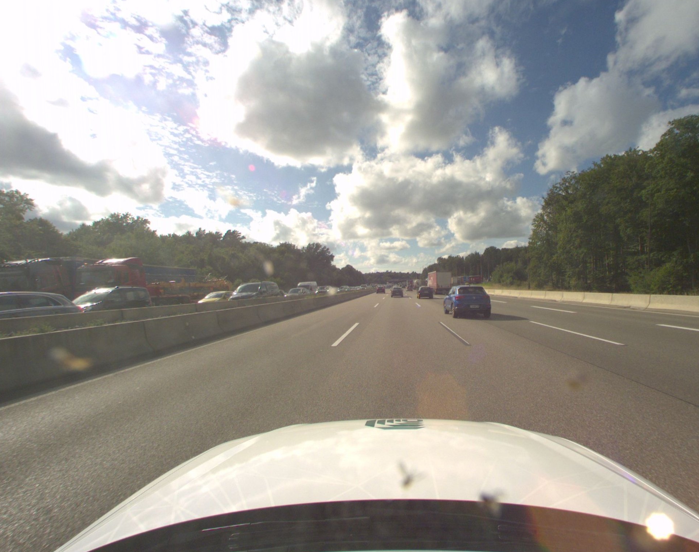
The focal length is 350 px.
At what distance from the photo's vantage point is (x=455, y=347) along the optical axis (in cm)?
827

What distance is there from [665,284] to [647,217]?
15.9 meters

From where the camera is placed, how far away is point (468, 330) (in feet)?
37.7

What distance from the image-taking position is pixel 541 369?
19.3 ft

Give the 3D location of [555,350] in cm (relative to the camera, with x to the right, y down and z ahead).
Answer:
(466, 166, 744)

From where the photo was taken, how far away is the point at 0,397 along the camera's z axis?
5.73m

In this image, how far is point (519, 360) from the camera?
666cm

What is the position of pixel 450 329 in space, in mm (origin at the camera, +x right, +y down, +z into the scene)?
(3557, 1838, 11909)

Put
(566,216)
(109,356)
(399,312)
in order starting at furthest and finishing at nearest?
(566,216) > (399,312) > (109,356)

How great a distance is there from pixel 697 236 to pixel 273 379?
247ft

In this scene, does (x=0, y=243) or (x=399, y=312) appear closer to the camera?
(x=399, y=312)

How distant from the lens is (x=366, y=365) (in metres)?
6.84

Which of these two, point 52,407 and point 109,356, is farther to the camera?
point 109,356

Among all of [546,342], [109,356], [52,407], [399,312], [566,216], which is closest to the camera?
[52,407]

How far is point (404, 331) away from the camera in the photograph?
38.8ft

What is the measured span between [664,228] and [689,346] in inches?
2401

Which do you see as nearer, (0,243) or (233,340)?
(233,340)

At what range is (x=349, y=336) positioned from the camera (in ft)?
35.8

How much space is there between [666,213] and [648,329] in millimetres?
65285

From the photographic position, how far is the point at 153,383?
6187mm

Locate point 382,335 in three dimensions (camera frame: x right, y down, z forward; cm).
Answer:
(110, 187, 1117)

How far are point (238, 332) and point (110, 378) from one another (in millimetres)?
6264

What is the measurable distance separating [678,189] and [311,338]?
4936 centimetres
